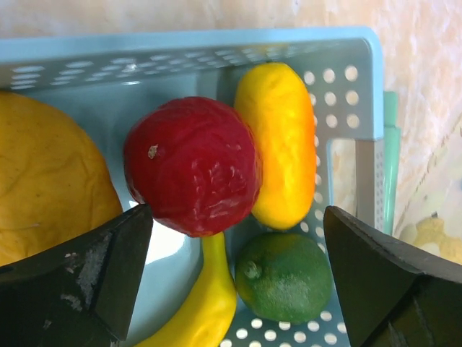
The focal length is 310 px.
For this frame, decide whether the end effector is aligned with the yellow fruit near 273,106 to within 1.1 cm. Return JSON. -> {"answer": false}
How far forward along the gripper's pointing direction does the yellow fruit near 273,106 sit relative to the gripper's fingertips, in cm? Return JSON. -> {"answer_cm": 6.5}
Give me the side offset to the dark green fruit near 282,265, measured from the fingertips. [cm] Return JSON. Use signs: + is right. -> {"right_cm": 3.0}
